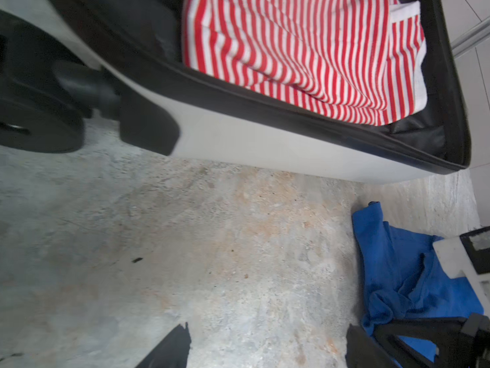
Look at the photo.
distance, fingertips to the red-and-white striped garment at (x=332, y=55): 260 mm
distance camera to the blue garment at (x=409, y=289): 300 mm
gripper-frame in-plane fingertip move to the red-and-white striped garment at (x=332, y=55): Right 72 mm, then up 118 mm
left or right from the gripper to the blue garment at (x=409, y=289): Right
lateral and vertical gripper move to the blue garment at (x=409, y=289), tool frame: Right 194 mm, then down 137 mm
